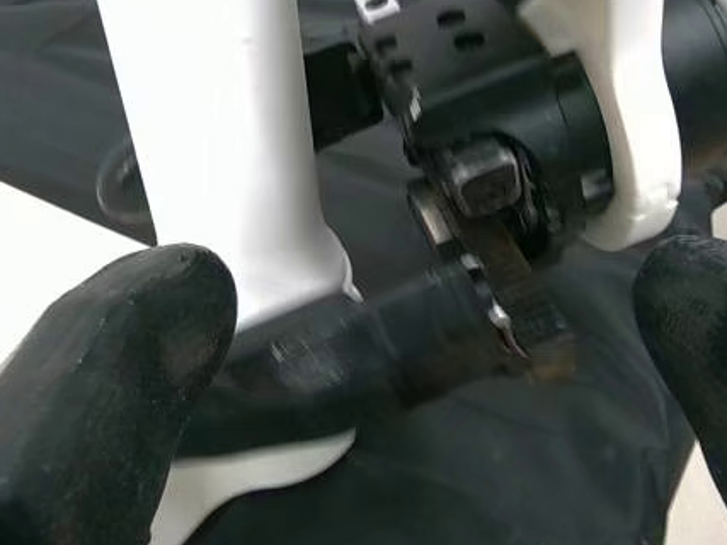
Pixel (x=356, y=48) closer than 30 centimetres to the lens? yes
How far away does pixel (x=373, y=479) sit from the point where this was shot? around 20.7 centimetres
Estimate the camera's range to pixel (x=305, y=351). around 12.0 centimetres
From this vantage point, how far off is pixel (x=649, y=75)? around 11.7 centimetres
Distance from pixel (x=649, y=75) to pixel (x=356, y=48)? around 6.6 centimetres
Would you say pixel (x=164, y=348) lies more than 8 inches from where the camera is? no
